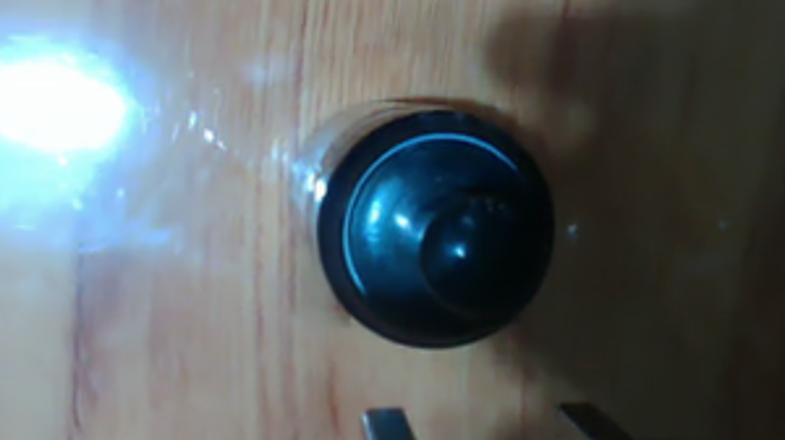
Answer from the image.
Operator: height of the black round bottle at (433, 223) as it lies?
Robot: Roughly 155 millimetres
